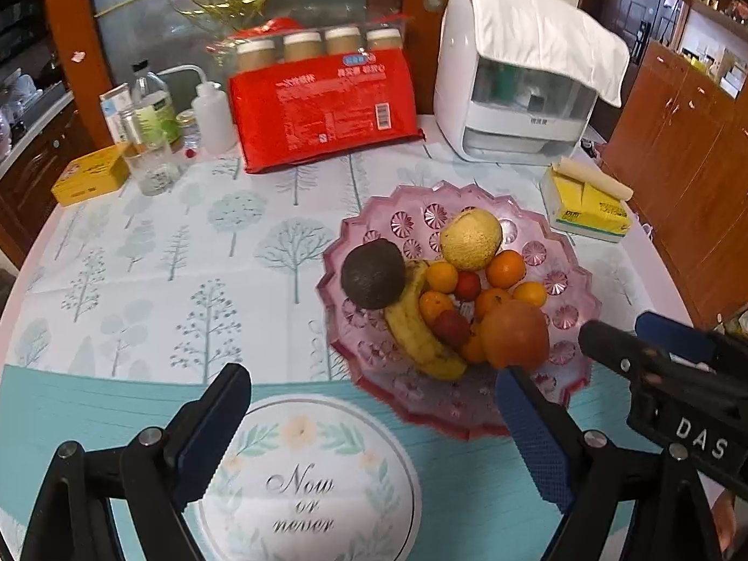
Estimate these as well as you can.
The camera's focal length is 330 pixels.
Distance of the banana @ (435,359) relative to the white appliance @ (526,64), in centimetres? 38.5 centimetres
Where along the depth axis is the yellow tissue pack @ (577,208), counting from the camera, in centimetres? 39.6 centimetres
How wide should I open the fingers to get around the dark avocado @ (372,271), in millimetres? 57 millimetres
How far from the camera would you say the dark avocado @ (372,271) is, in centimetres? 26.9 centimetres
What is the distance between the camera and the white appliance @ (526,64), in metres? 0.334 metres
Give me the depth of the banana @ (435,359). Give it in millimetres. 274 millimetres
